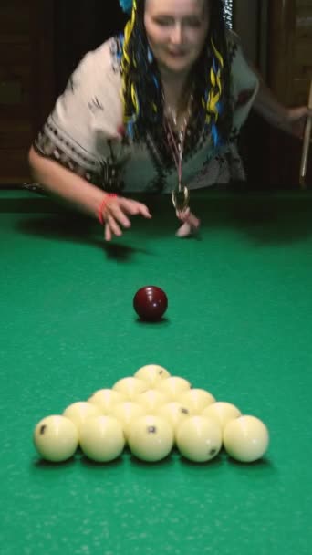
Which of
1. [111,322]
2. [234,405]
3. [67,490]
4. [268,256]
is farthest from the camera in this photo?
[268,256]

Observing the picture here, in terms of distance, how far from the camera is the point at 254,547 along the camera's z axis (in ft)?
2.69

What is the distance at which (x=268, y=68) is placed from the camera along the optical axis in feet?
14.7

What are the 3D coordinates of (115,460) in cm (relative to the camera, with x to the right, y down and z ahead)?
(-5, 20, 104)

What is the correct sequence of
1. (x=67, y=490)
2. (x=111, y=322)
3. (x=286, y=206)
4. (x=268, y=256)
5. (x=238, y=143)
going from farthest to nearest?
(x=238, y=143), (x=286, y=206), (x=268, y=256), (x=111, y=322), (x=67, y=490)

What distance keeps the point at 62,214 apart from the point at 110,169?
0.19 metres

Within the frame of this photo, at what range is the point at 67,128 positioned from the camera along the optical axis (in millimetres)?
2479

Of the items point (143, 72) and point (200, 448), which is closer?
point (200, 448)

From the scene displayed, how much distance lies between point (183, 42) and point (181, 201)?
15.8 inches

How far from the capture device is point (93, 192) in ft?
7.67

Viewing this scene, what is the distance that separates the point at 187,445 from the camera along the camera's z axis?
40.5 inches

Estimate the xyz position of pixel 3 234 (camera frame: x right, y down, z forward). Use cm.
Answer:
(-39, -11, 238)

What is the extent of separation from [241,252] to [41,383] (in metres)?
1.02

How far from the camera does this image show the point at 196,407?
3.69 feet

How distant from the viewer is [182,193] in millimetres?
2445

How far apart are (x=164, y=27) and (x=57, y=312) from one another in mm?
918

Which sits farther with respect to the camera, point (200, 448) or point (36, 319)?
point (36, 319)

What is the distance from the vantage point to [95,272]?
2.04 m

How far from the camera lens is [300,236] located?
2.31 metres

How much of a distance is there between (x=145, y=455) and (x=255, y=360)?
1.44 ft

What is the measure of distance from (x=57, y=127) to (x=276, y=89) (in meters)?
2.20

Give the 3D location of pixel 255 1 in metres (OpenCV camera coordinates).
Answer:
(0.46, -1.28, 4.34)

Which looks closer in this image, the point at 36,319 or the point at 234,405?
the point at 234,405
